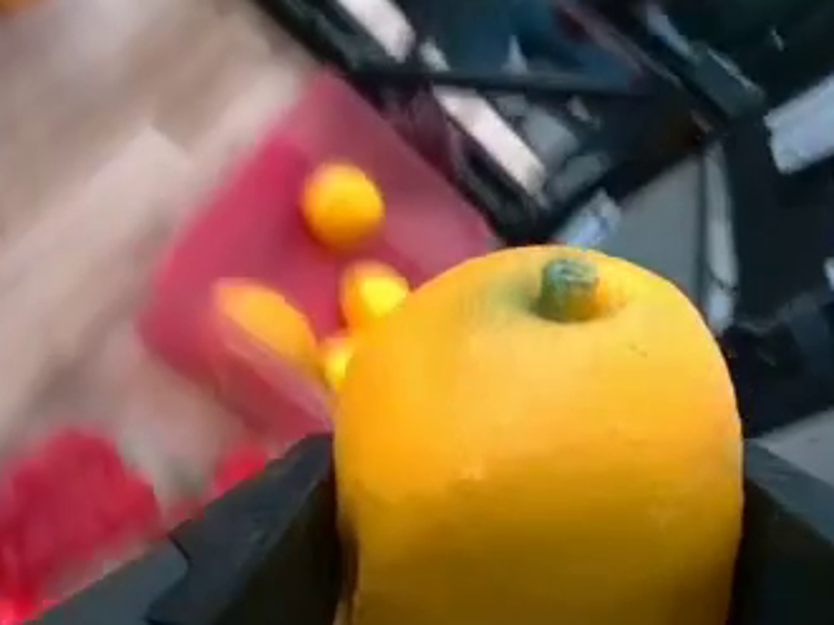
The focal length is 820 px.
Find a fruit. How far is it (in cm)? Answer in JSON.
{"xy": [537, 500], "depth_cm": 7.9}
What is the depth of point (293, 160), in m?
0.60
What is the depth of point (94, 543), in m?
0.34
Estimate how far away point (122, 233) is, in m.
0.49
